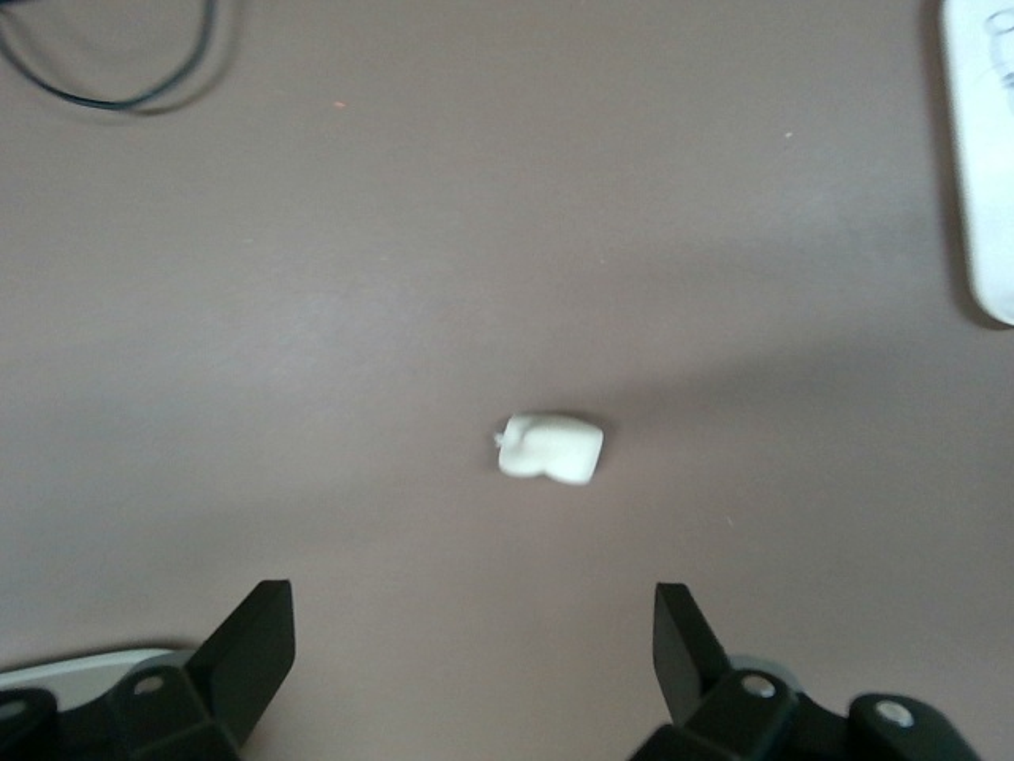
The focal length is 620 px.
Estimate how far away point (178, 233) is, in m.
0.398
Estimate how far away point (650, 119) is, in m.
0.373
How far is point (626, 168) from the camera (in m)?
0.378
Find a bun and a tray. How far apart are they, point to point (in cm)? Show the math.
Bun: at (550, 451), depth ~ 39.5 cm
Tray: at (983, 175), depth ~ 36.4 cm
Difference across the image ~ 30.6 cm
Depth difference = 39.5 - 36.4 = 3.1 cm
Total distance = sqrt(difference across the image**2 + depth difference**2) = sqrt(30.6**2 + 3.1**2) = 30.8 cm
